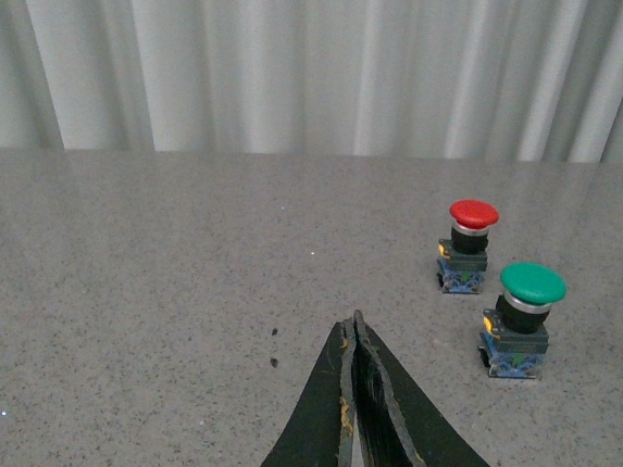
Prompt: The surface at (x=580, y=79) and the surface at (x=10, y=209): distance, in inches? Roughly is fine. Tell me briefly.
Response: Somewhere around 31 inches.

Prompt: I need to know which of the surface at (x=580, y=79) and the surface at (x=10, y=209) is farther from the camera. Tell me briefly.
Response: The surface at (x=580, y=79) is more distant.

Prompt: What's the distance to the surface at (x=90, y=207) from the camera position, in inches? Roughly is fine. Tell me briefly.
Response: About 20 inches from the camera.

Prompt: What depth would a depth sensor at the camera report for the surface at (x=47, y=162), in inches? Roughly is fine. Tell me briefly.
Response: It's 26 inches away.

Prompt: distance camera the surface at (x=274, y=378)
I need it in inches. Roughly is fine. Tell me briefly.
Response: 12 inches, roughly.

Prompt: Work out how far the surface at (x=600, y=356) is from the camera's viewpoint. I need it in inches. Roughly is fine. Tell me briefly.
Response: It's 12 inches away.

Prompt: Please give distance of the surface at (x=274, y=378) from the surface at (x=90, y=207). I need it in inches. Roughly is fine. Tell me briefly.
Response: Roughly 14 inches.

Prompt: Camera-to-surface at (x=613, y=185) range, in inches? Roughly is fine. Tell me briefly.
Response: Somewhere near 24 inches.

